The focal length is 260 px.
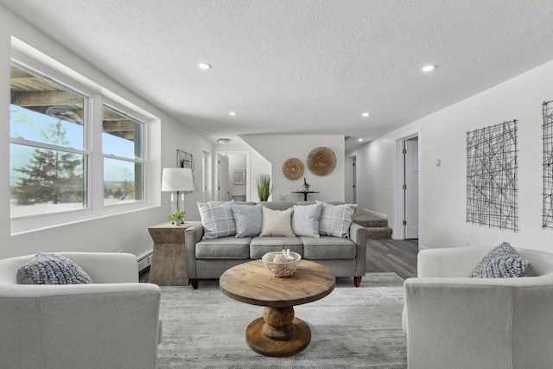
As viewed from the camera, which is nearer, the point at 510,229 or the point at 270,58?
the point at 270,58

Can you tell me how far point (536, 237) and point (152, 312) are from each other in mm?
3278

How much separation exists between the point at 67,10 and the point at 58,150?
115 cm

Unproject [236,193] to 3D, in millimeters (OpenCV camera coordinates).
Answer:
(-1334, 287, 8508)

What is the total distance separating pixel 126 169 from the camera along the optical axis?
3.27m

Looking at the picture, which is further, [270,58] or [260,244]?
[260,244]

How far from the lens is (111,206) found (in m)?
2.91

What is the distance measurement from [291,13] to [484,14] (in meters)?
1.23

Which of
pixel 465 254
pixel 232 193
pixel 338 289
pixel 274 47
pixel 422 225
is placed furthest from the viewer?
pixel 232 193

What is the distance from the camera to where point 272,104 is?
356cm

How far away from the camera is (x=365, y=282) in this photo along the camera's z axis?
9.52 ft

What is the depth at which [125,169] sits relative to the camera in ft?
10.7

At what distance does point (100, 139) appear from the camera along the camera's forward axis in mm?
2703

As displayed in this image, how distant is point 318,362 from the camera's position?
5.20 feet

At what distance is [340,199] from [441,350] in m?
4.73

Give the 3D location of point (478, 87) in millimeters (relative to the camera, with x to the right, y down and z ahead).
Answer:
(2304, -1105, 2926)

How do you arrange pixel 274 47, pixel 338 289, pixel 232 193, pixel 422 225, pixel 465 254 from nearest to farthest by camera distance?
pixel 465 254, pixel 274 47, pixel 338 289, pixel 422 225, pixel 232 193

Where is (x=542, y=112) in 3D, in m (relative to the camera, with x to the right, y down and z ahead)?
(2.47, -0.67, 2.38)

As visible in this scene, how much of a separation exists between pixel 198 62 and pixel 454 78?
2.56m

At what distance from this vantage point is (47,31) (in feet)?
6.08

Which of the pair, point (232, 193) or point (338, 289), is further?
point (232, 193)

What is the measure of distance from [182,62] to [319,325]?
2.50 metres

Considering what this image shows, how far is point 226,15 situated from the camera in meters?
1.65
